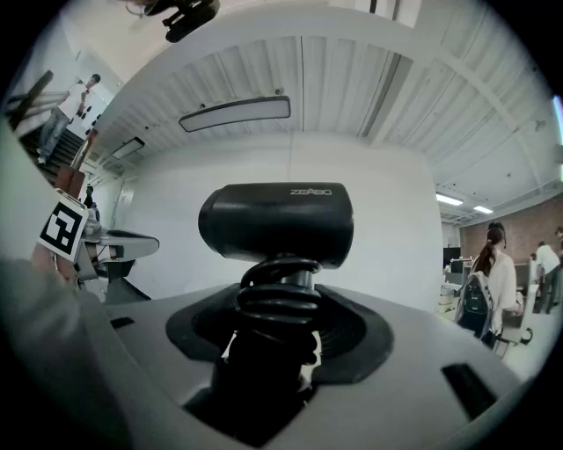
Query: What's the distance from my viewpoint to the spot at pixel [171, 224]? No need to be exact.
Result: The depth is 57 inches.
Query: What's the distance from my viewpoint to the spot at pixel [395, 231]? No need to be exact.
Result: The depth is 45 inches.
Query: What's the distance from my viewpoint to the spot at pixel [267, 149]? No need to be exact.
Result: The depth is 60 inches.
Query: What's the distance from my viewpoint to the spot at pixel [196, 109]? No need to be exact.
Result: The depth is 47 inches.
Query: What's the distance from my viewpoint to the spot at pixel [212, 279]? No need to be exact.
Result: The depth is 49 inches.
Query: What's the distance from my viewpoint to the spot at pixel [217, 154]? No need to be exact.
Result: The depth is 64 inches.
